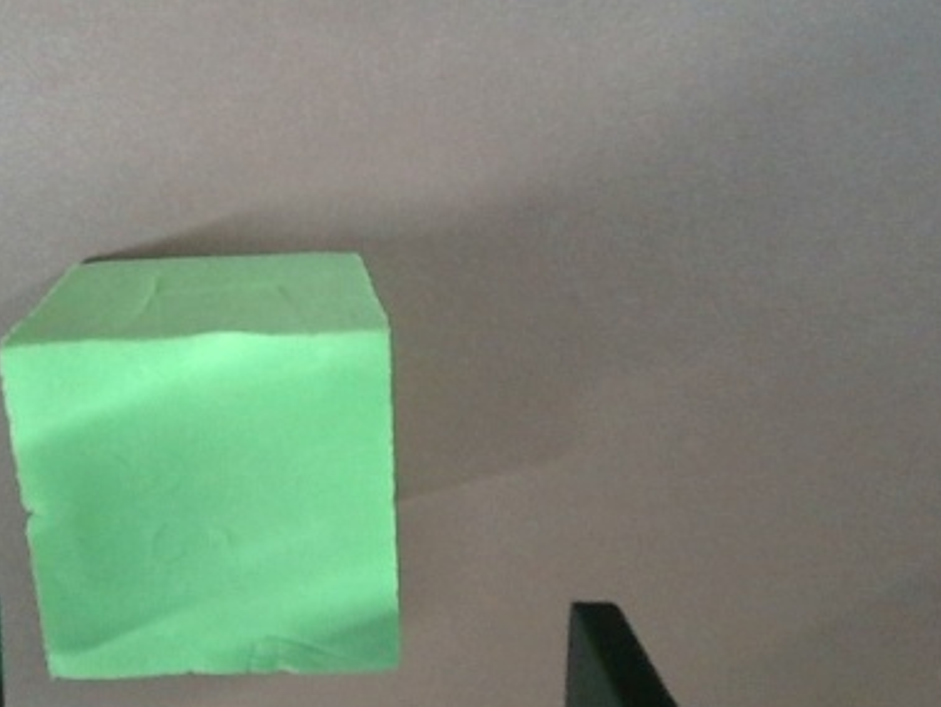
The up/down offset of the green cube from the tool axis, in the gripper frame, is 4.4 cm up.
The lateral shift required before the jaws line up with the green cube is 1.2 cm to the left.
